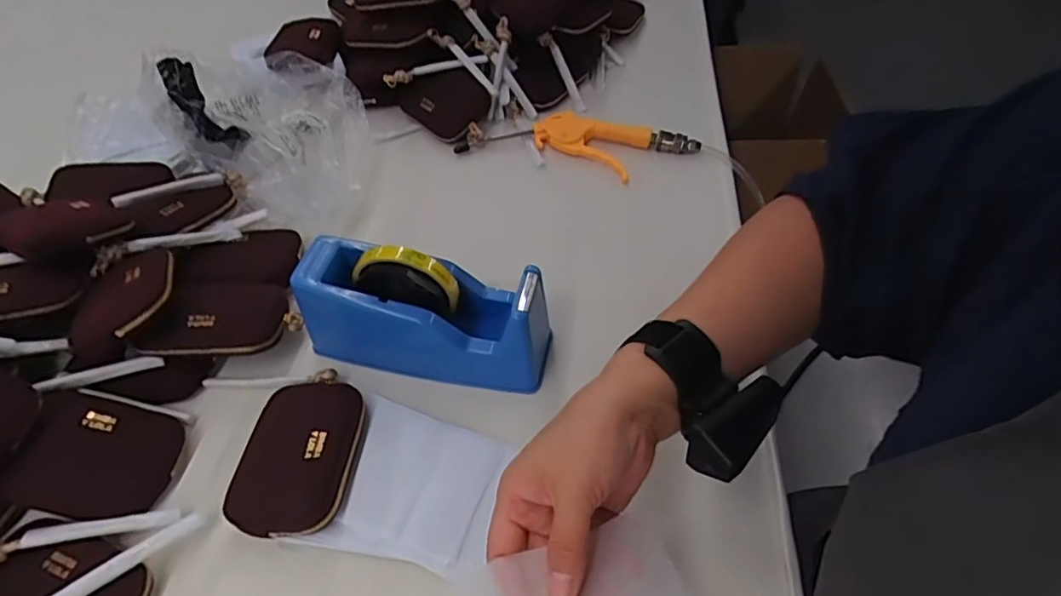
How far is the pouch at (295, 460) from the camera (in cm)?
42.9
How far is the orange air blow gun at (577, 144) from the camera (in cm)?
66.8
